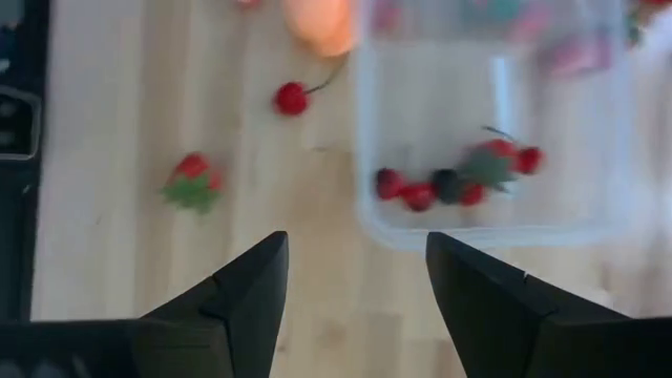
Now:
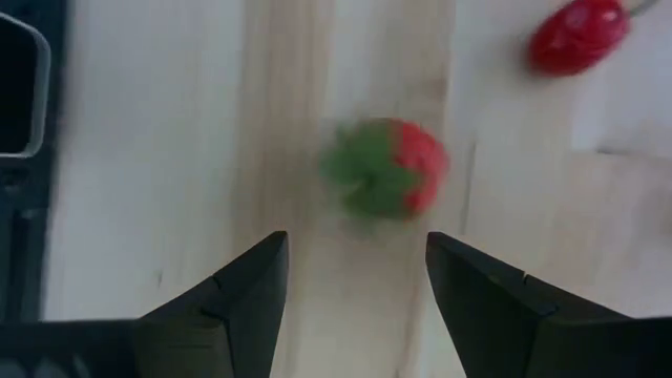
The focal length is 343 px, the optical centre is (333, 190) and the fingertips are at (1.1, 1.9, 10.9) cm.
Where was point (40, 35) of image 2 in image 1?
[35, 98]
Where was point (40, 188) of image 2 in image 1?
[34, 174]
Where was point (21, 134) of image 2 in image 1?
[27, 145]
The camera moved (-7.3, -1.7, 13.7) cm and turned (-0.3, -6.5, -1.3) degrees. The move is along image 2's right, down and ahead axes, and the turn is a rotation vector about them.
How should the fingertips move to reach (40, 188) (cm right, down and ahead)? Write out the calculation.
In image 1: (34, 174)
Lens distortion: small
With the camera's turn undone = (34, 174) rotated by (0.3, 6.5, 1.3) degrees = (97, 168)
Shift in x = 97 − 40 = 57 px
Pixels from centre = 97 − 333 = -236 px
Depth = (focal length × move right − pixels from centre × move ahead) / shift = (343 × (-7.3) − (-236) × 13.7) / 57 = (-2503.9 − (-3233.2)) / 57 = 729.3 / 57 = 12.8 cm
Right of the camera ≈ -11.1 cm
Down from the camera ≈ -0.1 cm
From the fingertips = (right, down, depth) − fingertips = (-11.1, -0.1, 12.8) − (1.1, 1.9, 10.9) = (-12.2, -2.0, 1.9) cm
Between the fingers? no
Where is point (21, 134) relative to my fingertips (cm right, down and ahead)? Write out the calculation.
In image 1: (27, 145)
Lens distortion: small
With the camera's turn undone = (27, 145) rotated by (0.3, 6.5, 1.3) degrees = (92, 141)
Shift in x = 92 − 21 = 71 px
Pixels from centre = 92 − 333 = -241 px
Depth = (focal length × move right − pixels from centre × move ahead) / shift = (343 × (-7.3) − (-241) × 13.7) / 71 = (-2503.9 − (-3301.7)) / 71 = 797.8 / 71 = 11.2 cm
Right of the camera = (x − centre x) × depth / focal length = (21 − 333) × 11.2 / 343 = -10.2 cm
Down from the camera = (y − centre y) × depth / focal length = (134 − 190) × 11.2 / 343 = -1.8 cm
From the fingertips = (right, down, depth) − fingertips = (-10.2, -1.8, 11.2) − (1.1, 1.9, 10.9) = (-11.3, -3.7, 0.3) cm
Between the fingers? no
